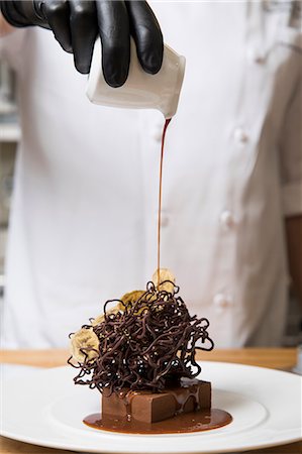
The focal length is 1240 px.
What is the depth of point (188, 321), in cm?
95.6
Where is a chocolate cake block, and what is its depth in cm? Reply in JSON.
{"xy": [158, 402], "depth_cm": 89.1}
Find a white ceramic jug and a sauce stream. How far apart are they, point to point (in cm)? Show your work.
White ceramic jug: at (139, 84), depth: about 90.9 cm
Sauce stream: at (160, 199), depth: about 93.9 cm
Difference across the image: about 8.5 cm
Depth difference = 93.9 - 90.9 = 3.0 cm
Total distance = sqrt(difference across the image^2 + depth difference^2) = sqrt(8.5^2 + 3.0^2) = 9.0 cm
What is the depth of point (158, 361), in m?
0.918
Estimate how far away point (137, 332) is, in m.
0.932
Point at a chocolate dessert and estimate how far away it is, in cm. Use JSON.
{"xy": [145, 362], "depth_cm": 91.9}
